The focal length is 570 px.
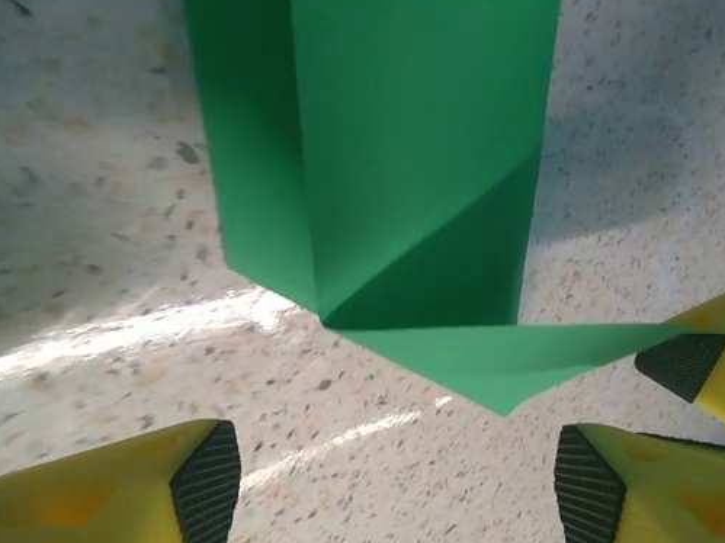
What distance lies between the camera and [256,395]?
144mm

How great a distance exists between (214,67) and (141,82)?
0.01m

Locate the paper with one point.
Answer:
(390,111)

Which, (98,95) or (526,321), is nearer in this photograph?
(98,95)

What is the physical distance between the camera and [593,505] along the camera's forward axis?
7.9 centimetres

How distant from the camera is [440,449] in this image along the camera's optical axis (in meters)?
0.20

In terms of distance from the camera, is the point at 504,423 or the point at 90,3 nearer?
the point at 90,3

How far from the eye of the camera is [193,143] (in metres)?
0.11

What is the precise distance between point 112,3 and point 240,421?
3.84 inches

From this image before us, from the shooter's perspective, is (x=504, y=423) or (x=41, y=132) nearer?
(x=41, y=132)

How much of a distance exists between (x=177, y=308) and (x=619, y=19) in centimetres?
15.0

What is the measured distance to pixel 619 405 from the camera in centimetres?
27.8

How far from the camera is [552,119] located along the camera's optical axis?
16.4 cm

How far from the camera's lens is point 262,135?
97 mm

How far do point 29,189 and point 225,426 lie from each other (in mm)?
52

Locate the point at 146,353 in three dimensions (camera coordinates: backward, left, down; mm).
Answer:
(-122, 45, 17)

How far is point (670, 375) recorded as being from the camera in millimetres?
165

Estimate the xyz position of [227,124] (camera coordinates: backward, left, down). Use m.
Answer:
(-0.103, 0.025, -0.027)
